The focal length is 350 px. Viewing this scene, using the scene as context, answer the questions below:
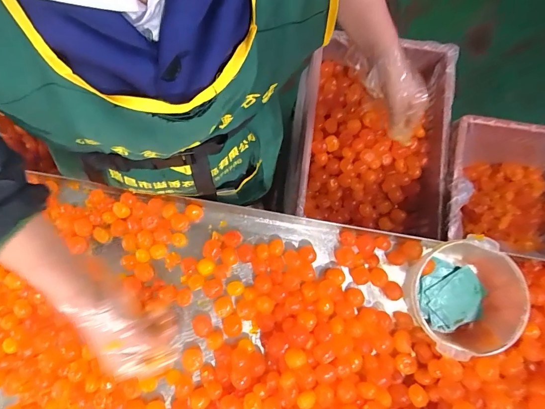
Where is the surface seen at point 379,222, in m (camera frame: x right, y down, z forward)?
(0.242, 0.041, 0.828)

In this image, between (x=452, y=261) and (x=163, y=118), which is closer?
(x=163, y=118)

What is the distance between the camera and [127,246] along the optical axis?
551mm

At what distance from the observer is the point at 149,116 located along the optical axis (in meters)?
0.251

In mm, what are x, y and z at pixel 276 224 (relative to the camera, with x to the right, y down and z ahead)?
(5, 34, 595)

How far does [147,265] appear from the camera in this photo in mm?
546

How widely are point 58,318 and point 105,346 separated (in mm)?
196

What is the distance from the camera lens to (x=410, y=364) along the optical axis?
0.556 m

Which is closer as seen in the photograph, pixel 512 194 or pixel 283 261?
pixel 283 261

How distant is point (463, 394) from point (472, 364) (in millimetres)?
42

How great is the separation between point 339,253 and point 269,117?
0.815ft

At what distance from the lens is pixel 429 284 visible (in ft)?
1.953

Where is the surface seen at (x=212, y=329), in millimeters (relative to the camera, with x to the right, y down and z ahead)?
(-98, 199, 550)

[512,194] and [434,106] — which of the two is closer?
[434,106]

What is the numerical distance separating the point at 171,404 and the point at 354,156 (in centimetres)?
57.6

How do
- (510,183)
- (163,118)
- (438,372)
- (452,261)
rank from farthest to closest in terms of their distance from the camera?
(510,183), (452,261), (438,372), (163,118)

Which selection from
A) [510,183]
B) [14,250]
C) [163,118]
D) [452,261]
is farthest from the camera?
[510,183]

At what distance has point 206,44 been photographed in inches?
9.39

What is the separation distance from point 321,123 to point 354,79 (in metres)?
0.161

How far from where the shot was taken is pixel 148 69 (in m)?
0.238

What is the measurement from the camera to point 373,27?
0.525m

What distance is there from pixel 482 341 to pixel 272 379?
308 millimetres

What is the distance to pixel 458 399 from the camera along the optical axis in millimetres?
506
